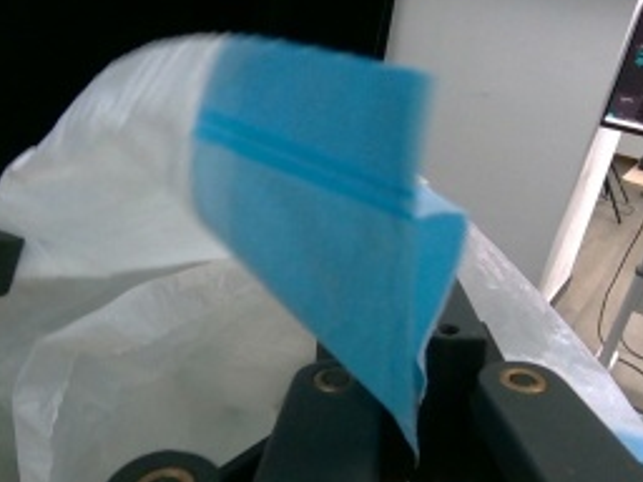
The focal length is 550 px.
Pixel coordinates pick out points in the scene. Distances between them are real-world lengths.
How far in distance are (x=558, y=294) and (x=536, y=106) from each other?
3.367ft

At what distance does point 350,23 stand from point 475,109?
1.671ft

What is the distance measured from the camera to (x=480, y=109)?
5.812 feet

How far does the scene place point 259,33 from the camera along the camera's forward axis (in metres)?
1.526

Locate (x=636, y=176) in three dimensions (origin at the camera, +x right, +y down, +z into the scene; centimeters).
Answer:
(83.1, -16.9, 140.0)

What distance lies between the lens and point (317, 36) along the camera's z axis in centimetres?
158.6

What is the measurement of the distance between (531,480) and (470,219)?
189.9 cm

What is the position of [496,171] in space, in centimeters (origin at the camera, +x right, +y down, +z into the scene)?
(58.1, -22.9, 179.5)

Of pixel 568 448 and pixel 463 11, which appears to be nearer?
pixel 568 448

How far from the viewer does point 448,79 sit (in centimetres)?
180.4

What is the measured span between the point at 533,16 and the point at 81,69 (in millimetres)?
1258

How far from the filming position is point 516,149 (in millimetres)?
1744

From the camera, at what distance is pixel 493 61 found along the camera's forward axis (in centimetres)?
171.2

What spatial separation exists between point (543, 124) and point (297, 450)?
1804 millimetres

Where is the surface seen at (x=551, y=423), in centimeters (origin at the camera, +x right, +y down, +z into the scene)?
(2.7, 2.1, 6.2)

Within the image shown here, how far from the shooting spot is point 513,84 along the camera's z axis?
5.568ft

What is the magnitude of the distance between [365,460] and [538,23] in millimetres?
1818

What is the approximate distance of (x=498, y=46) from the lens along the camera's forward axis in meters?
1.695

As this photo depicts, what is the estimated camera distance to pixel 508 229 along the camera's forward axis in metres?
1.821

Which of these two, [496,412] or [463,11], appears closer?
[496,412]
